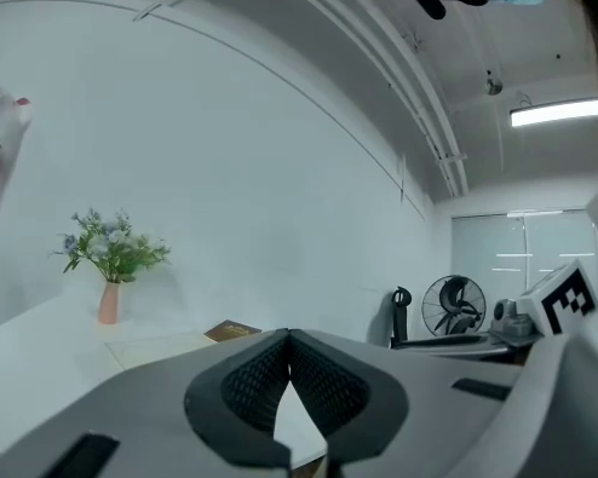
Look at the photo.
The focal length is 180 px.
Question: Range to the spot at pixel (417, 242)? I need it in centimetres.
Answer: 212.5 centimetres.

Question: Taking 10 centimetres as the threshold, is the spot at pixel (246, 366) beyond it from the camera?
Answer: No.

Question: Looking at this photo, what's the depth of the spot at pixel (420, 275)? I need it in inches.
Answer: 86.6 inches.

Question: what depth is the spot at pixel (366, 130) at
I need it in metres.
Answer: 1.532 metres.

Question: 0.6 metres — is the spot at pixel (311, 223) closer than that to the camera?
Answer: No.

